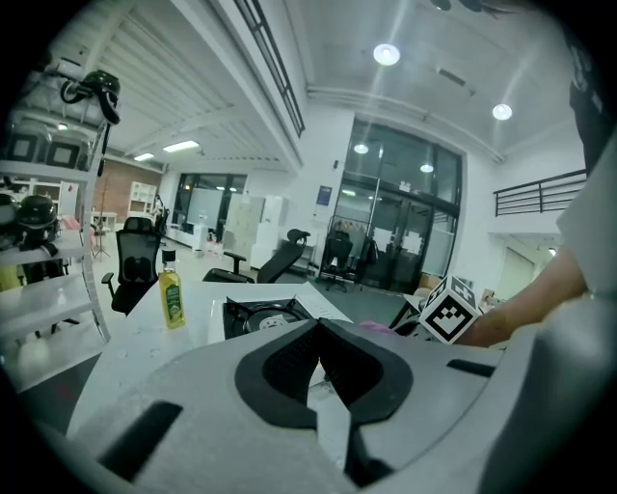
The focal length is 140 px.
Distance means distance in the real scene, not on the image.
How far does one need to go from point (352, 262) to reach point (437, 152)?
4.181 metres

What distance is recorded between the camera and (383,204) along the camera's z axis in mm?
3380

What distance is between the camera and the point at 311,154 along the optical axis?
323.8 centimetres

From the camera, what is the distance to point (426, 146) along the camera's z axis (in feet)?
10.210

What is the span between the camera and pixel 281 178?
3.349m

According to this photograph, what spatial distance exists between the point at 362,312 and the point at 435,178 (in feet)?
13.395

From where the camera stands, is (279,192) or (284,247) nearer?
(284,247)

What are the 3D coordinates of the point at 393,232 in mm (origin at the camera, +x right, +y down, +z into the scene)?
(2001, -397, 3410)

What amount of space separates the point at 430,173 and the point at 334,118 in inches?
119.64

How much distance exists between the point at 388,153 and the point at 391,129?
34.24 inches

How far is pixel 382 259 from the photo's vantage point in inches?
136.57

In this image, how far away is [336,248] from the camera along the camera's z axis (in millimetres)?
2720

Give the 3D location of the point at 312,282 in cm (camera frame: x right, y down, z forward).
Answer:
(-3.2, 73.1, 303.8)

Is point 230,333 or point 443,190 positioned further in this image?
point 443,190

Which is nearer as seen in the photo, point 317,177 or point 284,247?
point 284,247

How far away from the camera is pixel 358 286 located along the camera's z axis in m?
3.418

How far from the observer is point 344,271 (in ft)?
9.114

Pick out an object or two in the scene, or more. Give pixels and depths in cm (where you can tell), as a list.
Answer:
- stove (259, 315): 31.2 cm
- yellow bottle (170, 297)
